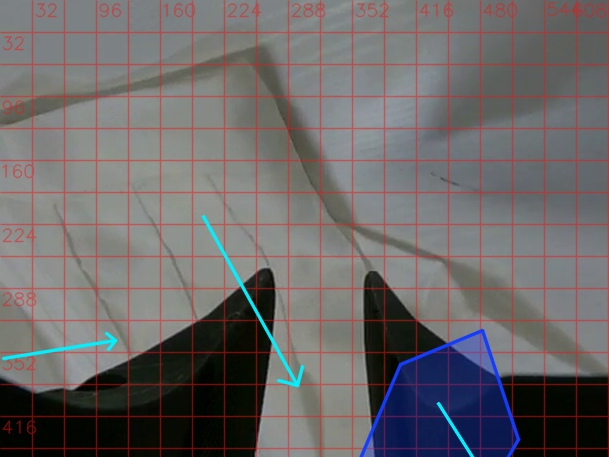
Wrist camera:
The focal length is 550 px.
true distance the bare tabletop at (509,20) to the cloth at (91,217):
190 mm
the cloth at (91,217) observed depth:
244 mm
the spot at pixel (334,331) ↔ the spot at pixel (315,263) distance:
39 mm
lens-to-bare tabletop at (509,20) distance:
125 mm
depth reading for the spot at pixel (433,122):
151 mm
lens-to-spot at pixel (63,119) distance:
210 mm
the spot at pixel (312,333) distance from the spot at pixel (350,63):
130 mm
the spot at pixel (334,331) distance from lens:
235 mm
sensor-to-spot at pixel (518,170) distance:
151 mm
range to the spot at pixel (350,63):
149 mm
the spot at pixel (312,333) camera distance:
241 mm
